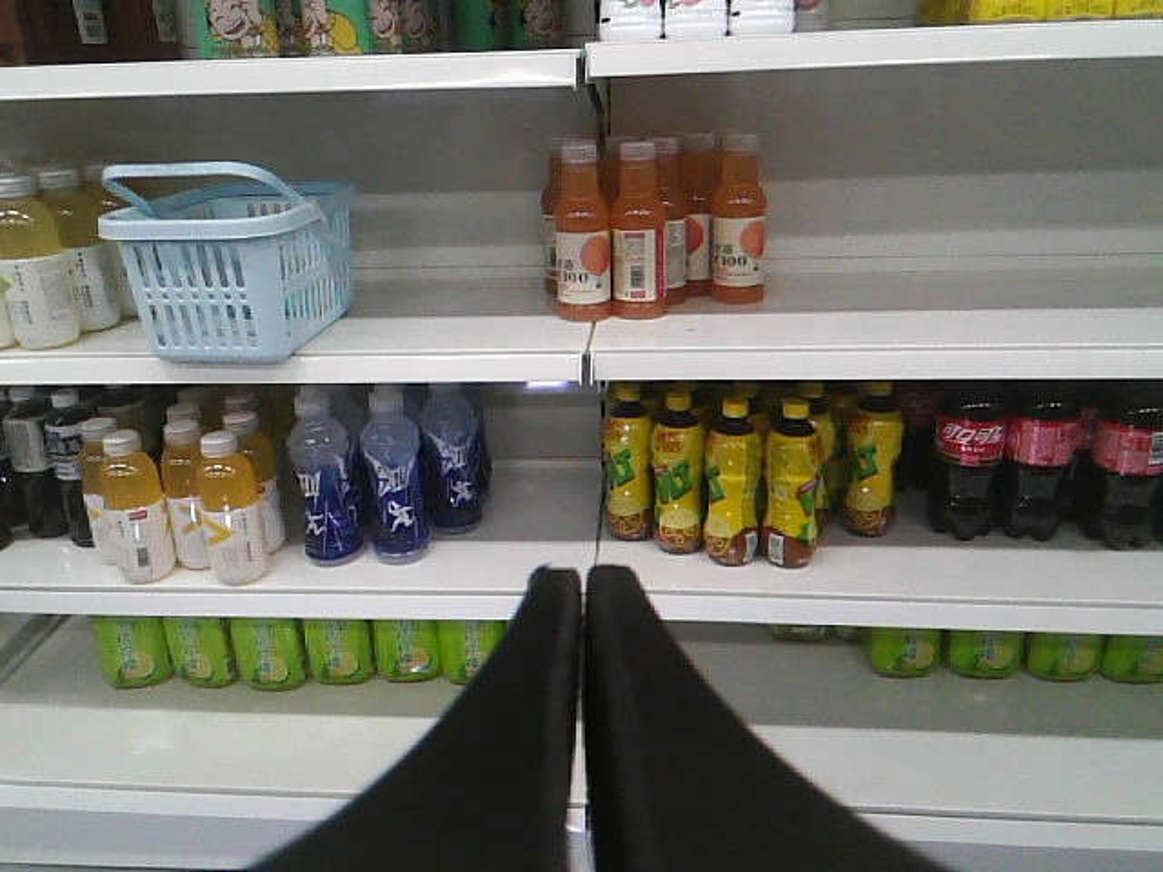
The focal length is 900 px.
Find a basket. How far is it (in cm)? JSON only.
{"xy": [240, 267], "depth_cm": 89.4}
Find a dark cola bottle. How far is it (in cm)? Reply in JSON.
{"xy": [971, 418], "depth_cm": 107.2}
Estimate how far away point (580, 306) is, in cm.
103.9
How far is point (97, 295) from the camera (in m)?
1.06
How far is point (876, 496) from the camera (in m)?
1.12
